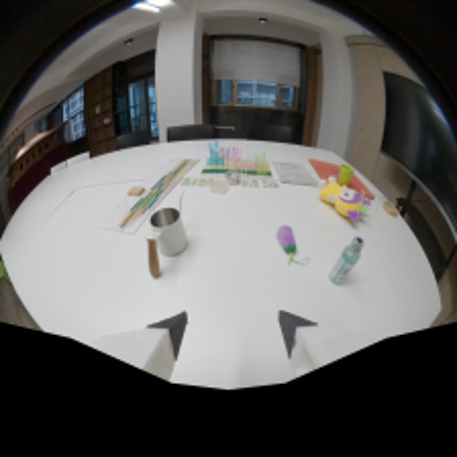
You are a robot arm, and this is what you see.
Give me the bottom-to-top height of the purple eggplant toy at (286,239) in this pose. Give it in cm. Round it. 3 centimetres
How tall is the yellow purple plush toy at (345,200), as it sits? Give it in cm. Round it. 8 centimetres
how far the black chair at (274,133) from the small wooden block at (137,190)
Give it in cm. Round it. 152 centimetres
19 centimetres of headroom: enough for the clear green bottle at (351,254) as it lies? yes
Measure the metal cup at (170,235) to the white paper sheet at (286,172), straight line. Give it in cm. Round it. 61 centimetres
